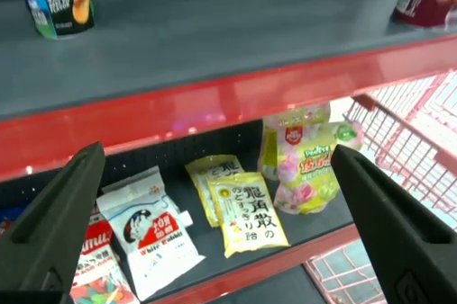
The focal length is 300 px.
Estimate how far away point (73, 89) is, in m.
0.229
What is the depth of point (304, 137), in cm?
55.6
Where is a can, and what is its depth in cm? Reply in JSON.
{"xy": [63, 17], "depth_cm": 29.2}
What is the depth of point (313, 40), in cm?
28.9
